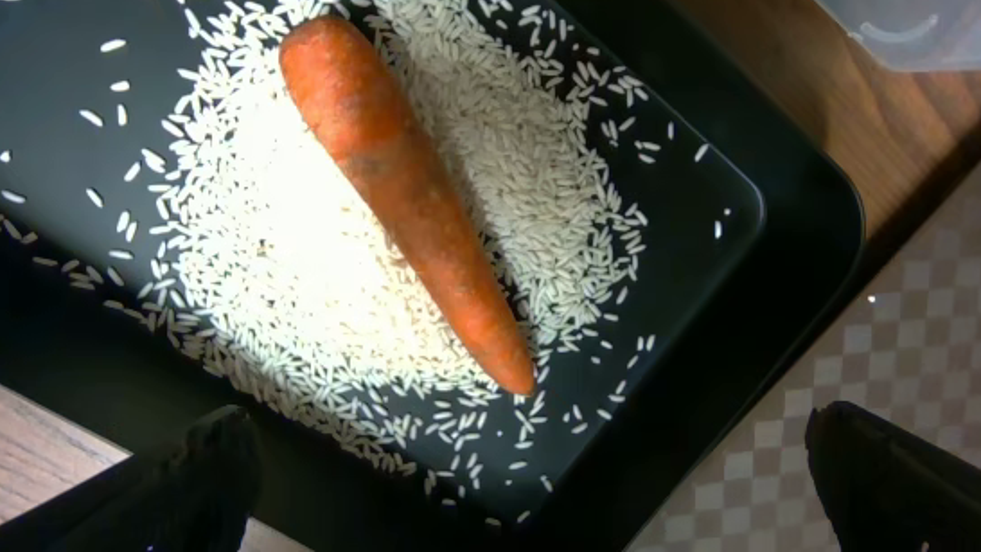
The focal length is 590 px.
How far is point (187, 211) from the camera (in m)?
0.182
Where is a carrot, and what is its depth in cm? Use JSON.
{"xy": [344, 90], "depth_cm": 15.8}
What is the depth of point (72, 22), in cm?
16.7
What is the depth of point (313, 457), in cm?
20.0
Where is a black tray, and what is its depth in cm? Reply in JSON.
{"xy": [69, 355], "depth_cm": 16.4}
